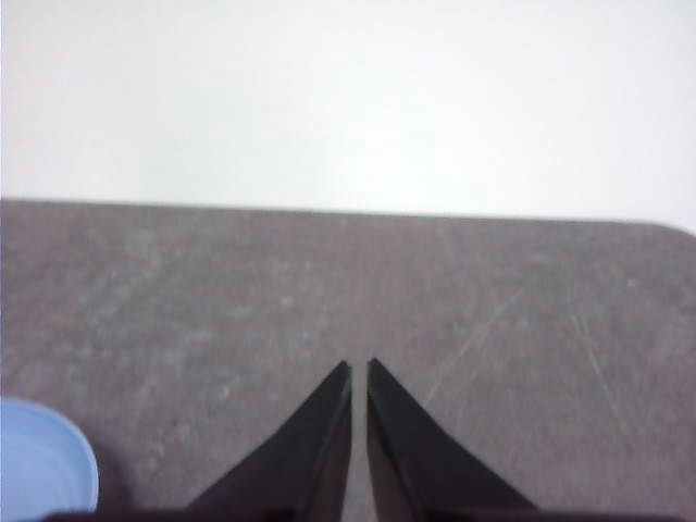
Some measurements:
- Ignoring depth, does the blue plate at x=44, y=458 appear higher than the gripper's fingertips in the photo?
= no
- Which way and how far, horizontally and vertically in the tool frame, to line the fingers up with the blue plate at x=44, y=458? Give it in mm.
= left by 179, down by 135
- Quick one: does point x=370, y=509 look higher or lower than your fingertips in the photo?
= lower
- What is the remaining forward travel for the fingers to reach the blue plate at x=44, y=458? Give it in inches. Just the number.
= 4.6
